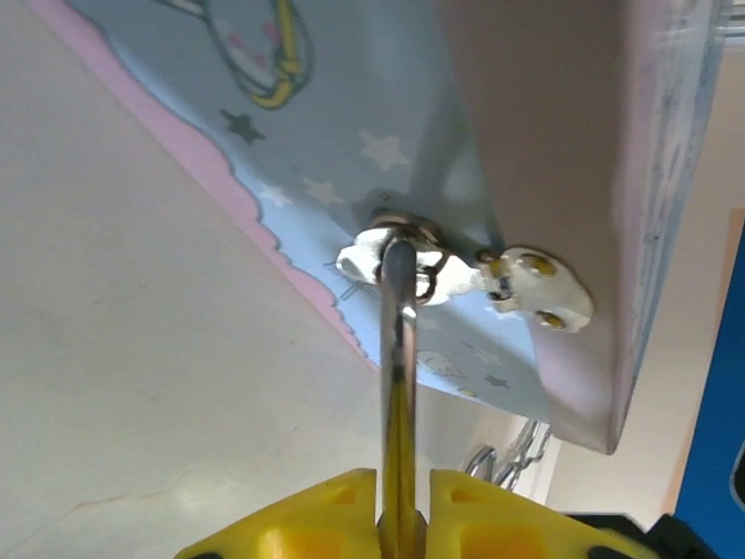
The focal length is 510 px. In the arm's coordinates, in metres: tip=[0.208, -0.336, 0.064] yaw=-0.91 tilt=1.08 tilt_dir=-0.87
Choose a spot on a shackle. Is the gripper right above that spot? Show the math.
Shackle: pixel (398, 309)
Where the gripper would land: (230, 423)
Gap right in the picture ≈ -0.001 m
Gap up in the picture ≈ 0.038 m
Picture right, in the arm's axes = (cos(yaw), sin(yaw)) = (cos(-0.91), sin(-0.91)) = (0.614, -0.790)
Picture up, in the arm's axes = (-sin(yaw), cos(yaw)) = (0.790, 0.614)
Move = gap right × picture right + gap up × picture up = -0.001 × (0.614, -0.790) + 0.038 × (0.790, 0.614) = (0.029, 0.024) m
Goal = tip + move = (0.208, -0.336) + (0.029, 0.024) = (0.237, -0.312) m
Length of the move = √(0.029² + 0.024²) = 0.038 m
Lined up (within 0.02 m)? 0.038 ≥ 0.02, so no
